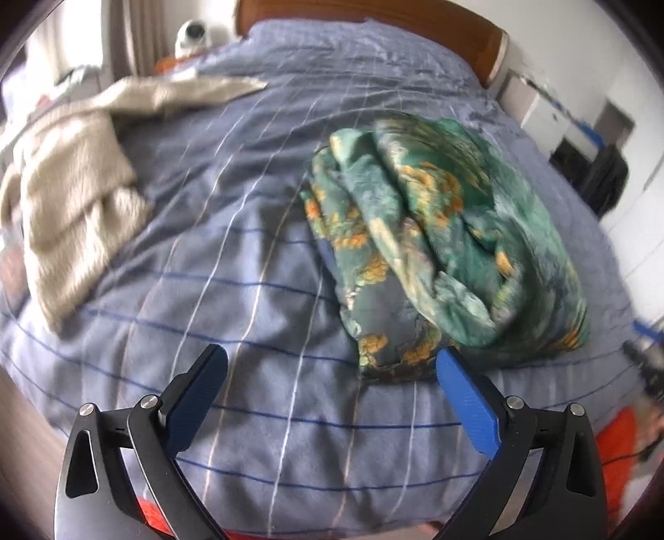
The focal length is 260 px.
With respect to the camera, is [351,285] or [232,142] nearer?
[351,285]

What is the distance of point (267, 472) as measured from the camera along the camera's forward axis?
0.13 meters

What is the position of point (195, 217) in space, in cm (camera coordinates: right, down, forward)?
(-13.4, -5.8, 22.5)

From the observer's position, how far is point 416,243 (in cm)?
15.4

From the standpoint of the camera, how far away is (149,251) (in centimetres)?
19.4

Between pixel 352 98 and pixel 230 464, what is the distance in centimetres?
61.0

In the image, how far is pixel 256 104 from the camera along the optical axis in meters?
0.36

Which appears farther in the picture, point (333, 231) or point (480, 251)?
point (333, 231)

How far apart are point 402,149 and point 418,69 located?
122.4 cm

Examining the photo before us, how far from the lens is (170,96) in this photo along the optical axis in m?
0.30

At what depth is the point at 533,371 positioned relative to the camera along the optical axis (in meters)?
0.18

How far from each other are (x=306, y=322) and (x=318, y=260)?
58 millimetres

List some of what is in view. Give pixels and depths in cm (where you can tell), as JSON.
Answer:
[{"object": "cream fluffy blanket", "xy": [71, 195]}, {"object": "green garment", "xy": [440, 249], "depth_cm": 15.1}, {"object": "bed", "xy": [257, 258], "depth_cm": 21.4}]

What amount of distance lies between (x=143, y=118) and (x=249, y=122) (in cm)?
23.9

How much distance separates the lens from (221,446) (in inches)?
5.26

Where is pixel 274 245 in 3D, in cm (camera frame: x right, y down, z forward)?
(-5.0, -2.7, 22.4)

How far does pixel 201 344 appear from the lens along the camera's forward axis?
0.17m
